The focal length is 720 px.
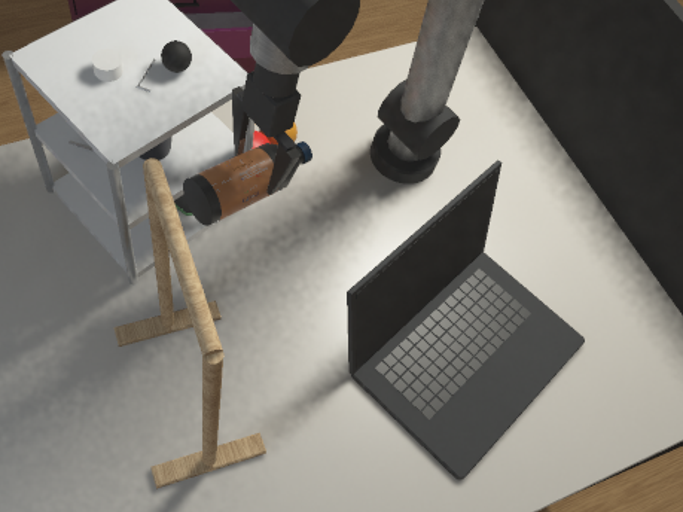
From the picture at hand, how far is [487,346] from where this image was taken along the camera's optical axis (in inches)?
45.42

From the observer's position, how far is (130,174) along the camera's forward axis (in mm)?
1027

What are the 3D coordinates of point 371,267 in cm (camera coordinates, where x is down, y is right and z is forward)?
(1.9, 4.9, 120.5)

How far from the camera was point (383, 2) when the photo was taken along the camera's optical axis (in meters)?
2.739

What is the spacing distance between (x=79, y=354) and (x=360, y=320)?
42.1cm

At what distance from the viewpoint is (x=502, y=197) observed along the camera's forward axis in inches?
52.11

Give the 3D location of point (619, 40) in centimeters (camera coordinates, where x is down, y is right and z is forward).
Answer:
(-34.6, 44.7, 121.2)

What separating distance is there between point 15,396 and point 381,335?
542 mm

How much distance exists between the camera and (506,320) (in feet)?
3.880

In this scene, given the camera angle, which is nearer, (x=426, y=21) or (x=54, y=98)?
(x=54, y=98)

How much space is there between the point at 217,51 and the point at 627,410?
823 millimetres

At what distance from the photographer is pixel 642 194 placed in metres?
1.264

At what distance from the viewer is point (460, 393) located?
110.6cm

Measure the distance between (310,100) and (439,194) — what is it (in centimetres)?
30.1

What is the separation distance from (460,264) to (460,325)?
0.100m

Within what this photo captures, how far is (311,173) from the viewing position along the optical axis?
1.279 m

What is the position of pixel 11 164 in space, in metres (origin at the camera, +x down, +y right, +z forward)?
(-0.154, -0.555, 1.184)

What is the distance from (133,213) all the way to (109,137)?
0.146 metres

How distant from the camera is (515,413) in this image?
1.106 metres
